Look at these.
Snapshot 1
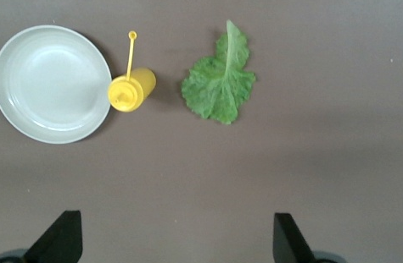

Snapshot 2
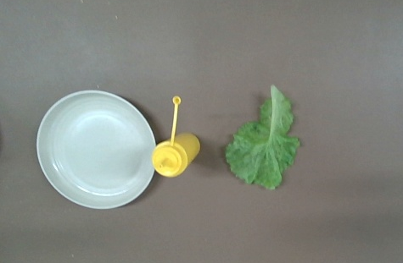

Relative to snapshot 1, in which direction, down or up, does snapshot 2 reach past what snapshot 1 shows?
up
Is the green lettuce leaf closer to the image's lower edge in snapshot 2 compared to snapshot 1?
yes
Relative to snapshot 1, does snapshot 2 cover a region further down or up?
up
